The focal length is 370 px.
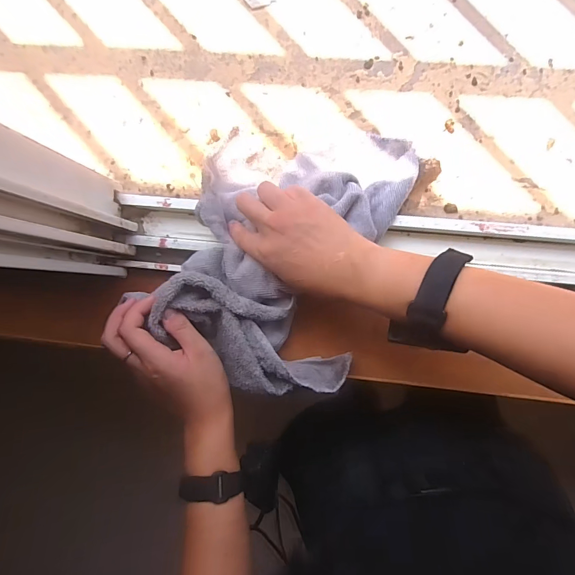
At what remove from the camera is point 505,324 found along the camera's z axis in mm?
244

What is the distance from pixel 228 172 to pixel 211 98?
9.7 centimetres

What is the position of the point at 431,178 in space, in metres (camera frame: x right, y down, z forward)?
(0.165, -0.122, 0.425)

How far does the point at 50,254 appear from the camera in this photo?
1.114 feet

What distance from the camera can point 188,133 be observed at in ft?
1.52

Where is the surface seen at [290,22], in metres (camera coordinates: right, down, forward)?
(0.005, -0.306, 0.453)

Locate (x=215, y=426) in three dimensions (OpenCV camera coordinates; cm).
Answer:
(-7.0, 13.9, 35.3)

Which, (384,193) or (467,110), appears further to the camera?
(467,110)

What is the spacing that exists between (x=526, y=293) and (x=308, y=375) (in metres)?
0.22

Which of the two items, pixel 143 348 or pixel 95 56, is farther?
pixel 95 56

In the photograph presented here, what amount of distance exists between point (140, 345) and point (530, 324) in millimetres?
311

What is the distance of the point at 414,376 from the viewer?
401 mm

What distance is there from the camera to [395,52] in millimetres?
438

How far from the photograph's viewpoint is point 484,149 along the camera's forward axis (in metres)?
0.42

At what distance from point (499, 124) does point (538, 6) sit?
0.13 metres

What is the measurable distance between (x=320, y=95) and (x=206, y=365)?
33.6cm

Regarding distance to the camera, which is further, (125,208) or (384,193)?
(125,208)

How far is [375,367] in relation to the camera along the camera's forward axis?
408 mm

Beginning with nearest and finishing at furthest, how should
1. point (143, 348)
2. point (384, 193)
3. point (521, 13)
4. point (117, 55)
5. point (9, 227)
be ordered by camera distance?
1. point (9, 227)
2. point (143, 348)
3. point (384, 193)
4. point (521, 13)
5. point (117, 55)

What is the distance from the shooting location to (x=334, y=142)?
0.44 metres

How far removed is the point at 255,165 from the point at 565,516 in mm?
439

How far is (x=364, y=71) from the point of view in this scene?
0.44 metres

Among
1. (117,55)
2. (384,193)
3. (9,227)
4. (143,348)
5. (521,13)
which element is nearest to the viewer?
(9,227)
